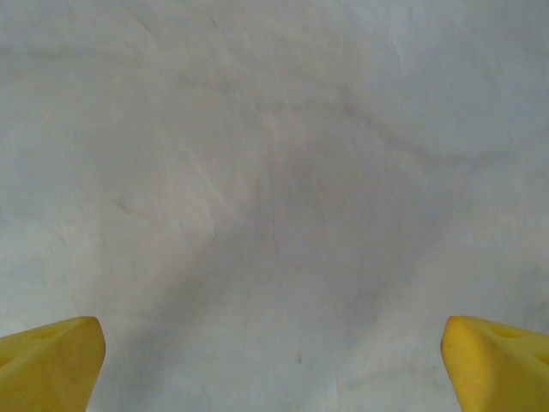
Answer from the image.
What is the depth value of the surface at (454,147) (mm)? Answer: 300 millimetres
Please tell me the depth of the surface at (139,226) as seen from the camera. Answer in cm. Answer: 18 centimetres
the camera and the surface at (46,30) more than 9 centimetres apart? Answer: Yes
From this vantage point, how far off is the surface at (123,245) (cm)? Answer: 18 centimetres
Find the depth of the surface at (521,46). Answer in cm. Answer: 35 centimetres
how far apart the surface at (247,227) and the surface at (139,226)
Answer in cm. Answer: 6 centimetres
